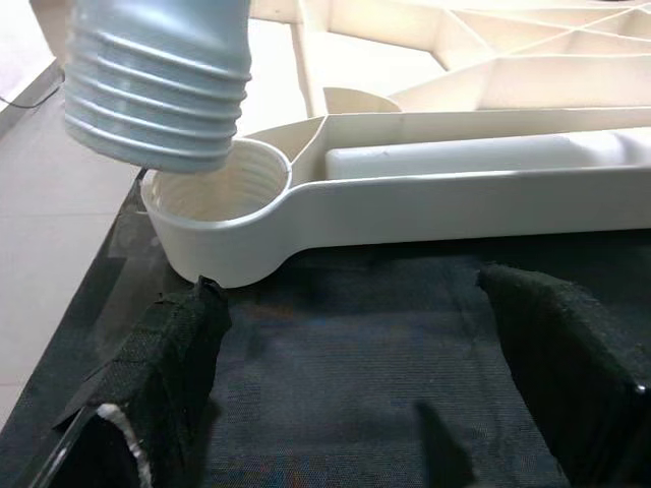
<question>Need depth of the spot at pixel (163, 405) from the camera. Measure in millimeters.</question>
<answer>Around 67 millimeters.</answer>
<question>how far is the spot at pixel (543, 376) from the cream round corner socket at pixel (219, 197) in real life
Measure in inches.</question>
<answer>Around 6.1 inches.</answer>
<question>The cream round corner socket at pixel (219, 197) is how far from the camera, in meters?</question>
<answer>Around 0.192 meters.</answer>
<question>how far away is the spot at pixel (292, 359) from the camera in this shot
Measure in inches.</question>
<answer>Around 6.0 inches.</answer>
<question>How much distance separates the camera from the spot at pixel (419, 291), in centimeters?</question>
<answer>Around 17.8 centimeters.</answer>
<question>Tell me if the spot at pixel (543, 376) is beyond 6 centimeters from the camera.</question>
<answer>Yes.</answer>
